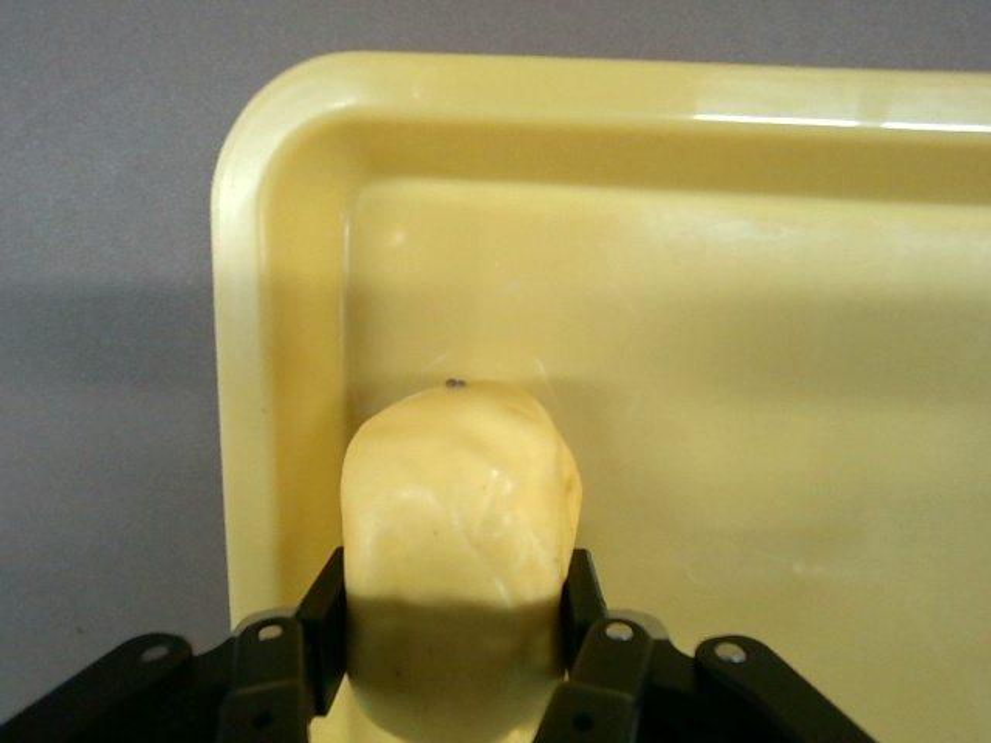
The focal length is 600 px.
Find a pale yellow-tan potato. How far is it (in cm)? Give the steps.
Pixel: (462, 496)
Edge pixels: (344, 561), (570, 561)
Span in the image = 570 - 344 = 226 px
Physical span ≈ 5.3 cm
Distance from the camera = focal length * physical span / span in the image = 600 * 5.3 / 226 = 14.1 cm
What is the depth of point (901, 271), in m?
0.167
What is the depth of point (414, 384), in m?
0.183
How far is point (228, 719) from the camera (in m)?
0.086
